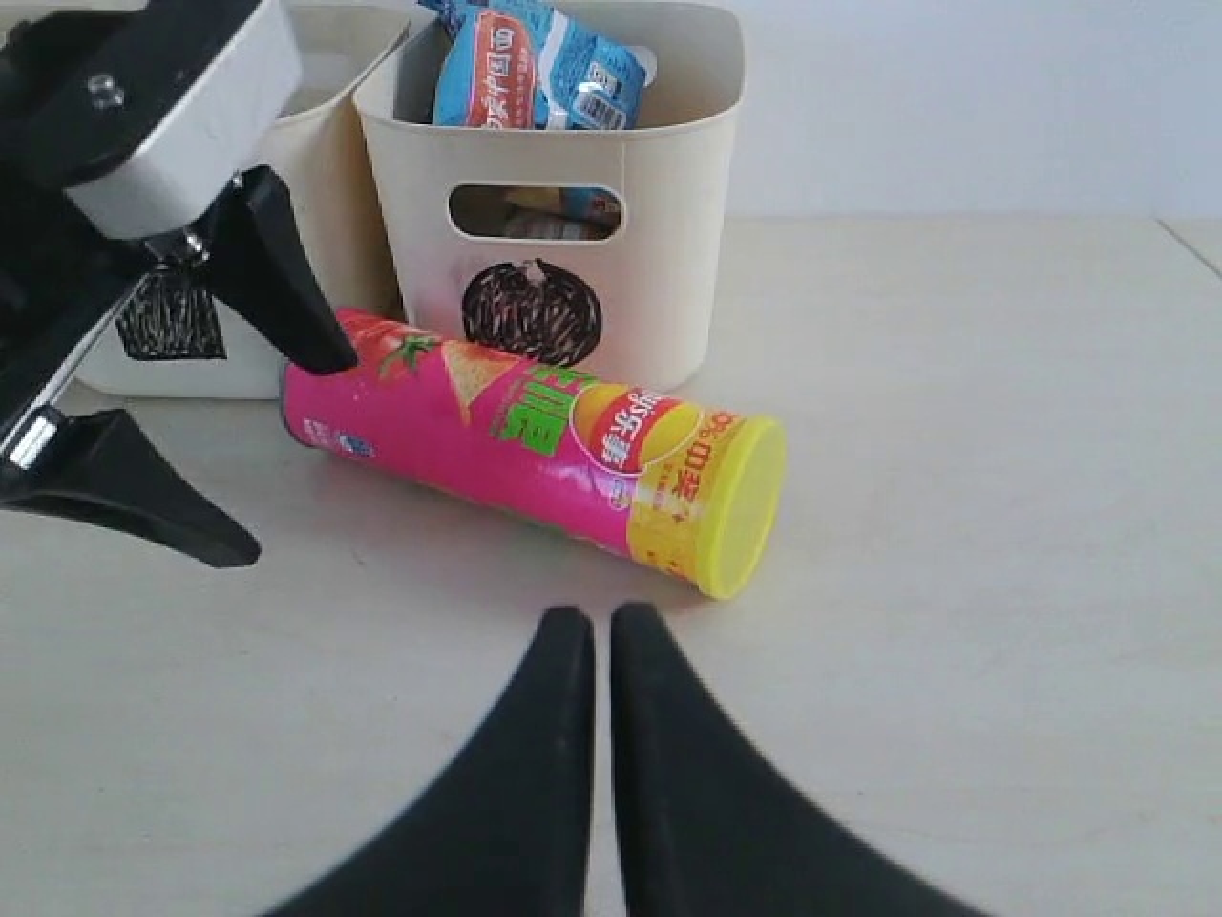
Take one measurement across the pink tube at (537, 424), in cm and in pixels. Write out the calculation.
Physical size ≈ 6.2 cm
Opposite edges: (506, 508), (559, 367)
Size in the image = √((559 − 506)² + (508 − 367)²) = 151 px
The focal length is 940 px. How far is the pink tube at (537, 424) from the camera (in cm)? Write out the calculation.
Depth = focal length × physical size ÷ size in the image = 940 × 6.2 ÷ 151 = 38.6 cm
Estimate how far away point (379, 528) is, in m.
0.40
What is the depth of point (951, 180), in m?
0.65
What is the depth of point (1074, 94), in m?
0.61
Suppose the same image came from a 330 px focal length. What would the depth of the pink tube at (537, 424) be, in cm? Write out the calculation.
Depth = focal length × physical size ÷ size in the image = 330 × 6.2 ÷ 151 = 13.5 cm
